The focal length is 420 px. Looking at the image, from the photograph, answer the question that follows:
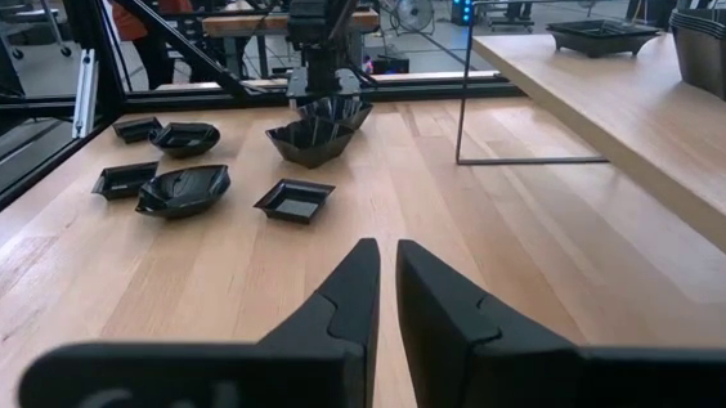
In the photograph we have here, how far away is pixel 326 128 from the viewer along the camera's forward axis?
1.705ft

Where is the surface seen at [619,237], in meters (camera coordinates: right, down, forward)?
(0.231, 0.030, 0.384)

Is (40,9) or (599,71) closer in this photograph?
(599,71)

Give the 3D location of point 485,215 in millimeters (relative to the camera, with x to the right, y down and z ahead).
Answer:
(120, 11, 416)

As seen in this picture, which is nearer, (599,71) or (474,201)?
(599,71)

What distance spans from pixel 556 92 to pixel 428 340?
238 mm

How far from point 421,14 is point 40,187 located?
356.6 centimetres

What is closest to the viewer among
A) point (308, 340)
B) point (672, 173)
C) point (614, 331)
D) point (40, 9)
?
point (308, 340)

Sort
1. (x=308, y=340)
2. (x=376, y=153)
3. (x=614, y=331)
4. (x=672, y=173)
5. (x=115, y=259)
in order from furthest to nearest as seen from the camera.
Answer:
(x=376, y=153), (x=115, y=259), (x=614, y=331), (x=672, y=173), (x=308, y=340)

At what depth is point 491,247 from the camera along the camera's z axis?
0.372 meters

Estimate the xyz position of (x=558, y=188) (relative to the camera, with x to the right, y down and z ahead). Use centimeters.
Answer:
(21.2, -1.7, 46.3)

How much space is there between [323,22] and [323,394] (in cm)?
53.0

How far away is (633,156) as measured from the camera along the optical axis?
195mm

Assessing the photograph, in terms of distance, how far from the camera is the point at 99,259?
0.361 metres

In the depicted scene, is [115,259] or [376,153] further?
[376,153]

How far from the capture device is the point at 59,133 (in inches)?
24.12

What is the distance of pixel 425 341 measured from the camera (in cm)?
8.4

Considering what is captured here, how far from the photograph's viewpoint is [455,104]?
2.337 feet

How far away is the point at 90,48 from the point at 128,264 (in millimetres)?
490

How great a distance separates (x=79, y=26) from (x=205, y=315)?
0.596 metres

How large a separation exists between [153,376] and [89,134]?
716 mm

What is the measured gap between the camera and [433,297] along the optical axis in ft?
0.252

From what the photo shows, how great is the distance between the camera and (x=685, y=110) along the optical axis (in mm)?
237
